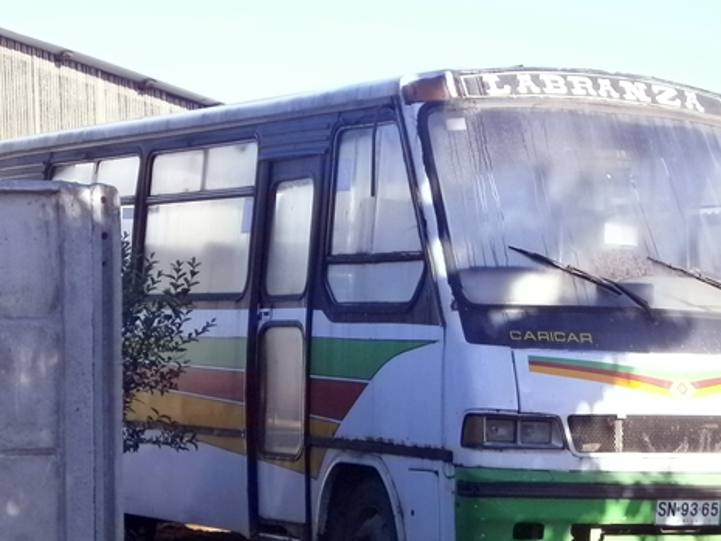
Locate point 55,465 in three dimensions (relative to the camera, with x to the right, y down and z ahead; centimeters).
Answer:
(-135, 87, 812)

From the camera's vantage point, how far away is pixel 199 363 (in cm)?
1201

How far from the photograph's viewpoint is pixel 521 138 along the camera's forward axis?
10203mm

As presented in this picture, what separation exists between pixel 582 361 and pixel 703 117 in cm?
216

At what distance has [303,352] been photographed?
10948mm

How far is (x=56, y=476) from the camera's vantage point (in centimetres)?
812

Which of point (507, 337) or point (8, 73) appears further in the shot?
point (8, 73)

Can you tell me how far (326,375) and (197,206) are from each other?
7.39 ft

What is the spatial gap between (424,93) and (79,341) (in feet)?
9.53

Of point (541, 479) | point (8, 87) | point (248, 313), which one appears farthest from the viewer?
point (8, 87)

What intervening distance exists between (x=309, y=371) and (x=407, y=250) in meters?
1.20

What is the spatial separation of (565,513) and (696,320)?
1.38 meters

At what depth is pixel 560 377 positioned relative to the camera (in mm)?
9457

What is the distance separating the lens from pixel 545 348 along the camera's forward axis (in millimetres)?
9475

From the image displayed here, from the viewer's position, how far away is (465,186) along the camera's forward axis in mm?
9937

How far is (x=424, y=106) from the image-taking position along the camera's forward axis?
1015 cm

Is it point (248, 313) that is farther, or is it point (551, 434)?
point (248, 313)

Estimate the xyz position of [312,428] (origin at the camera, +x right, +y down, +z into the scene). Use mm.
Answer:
(-284, 933, 10725)

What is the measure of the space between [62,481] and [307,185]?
3532 millimetres

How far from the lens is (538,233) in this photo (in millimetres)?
9920

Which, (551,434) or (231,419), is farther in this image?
(231,419)

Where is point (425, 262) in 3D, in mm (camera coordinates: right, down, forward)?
(352, -42, 9832)

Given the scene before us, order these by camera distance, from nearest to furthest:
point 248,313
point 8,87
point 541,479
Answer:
point 541,479, point 248,313, point 8,87
